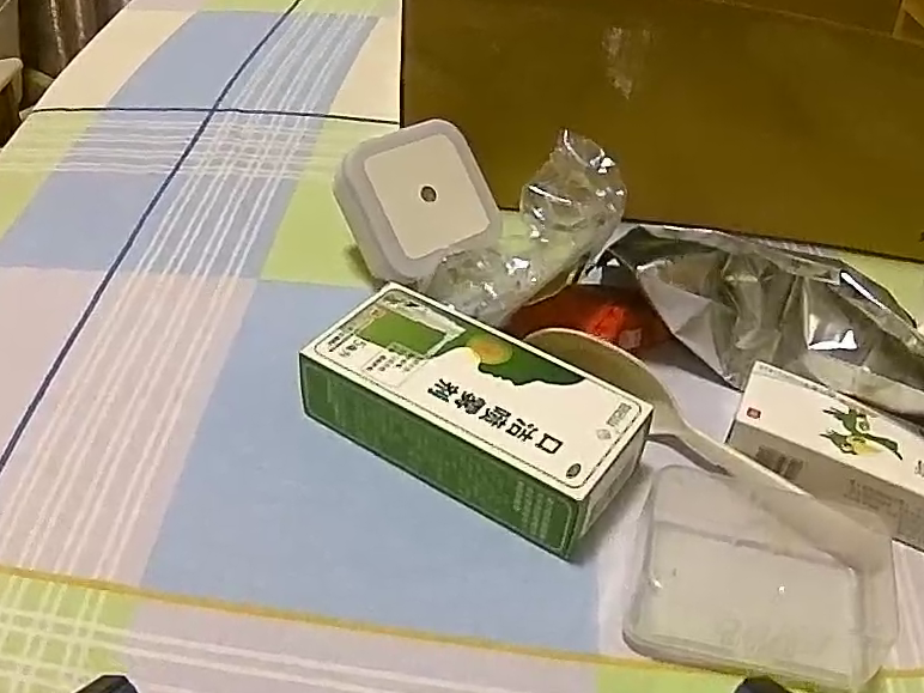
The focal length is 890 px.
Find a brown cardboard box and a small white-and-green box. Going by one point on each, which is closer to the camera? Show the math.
Brown cardboard box: pixel (770, 77), depth: about 35.7 cm
Small white-and-green box: pixel (485, 417), depth: about 28.6 cm
Compare the depths: 28.6 < 35.7
Closer: small white-and-green box
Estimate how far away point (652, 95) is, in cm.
37.2
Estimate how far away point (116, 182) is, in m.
0.433
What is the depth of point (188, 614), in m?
0.263
